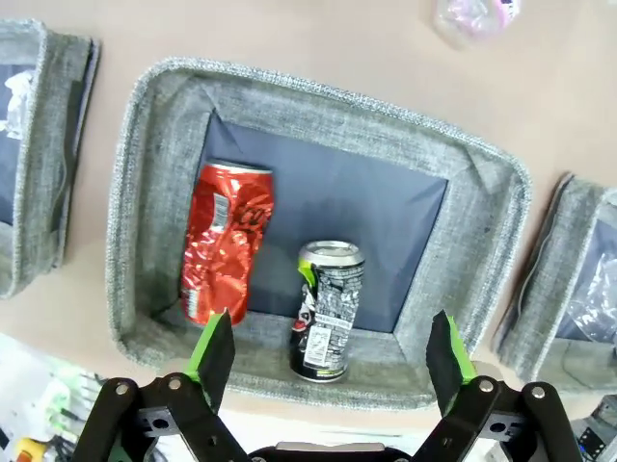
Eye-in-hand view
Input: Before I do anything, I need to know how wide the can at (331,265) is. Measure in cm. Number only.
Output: 4.3
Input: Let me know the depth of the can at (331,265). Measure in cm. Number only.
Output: 25.5
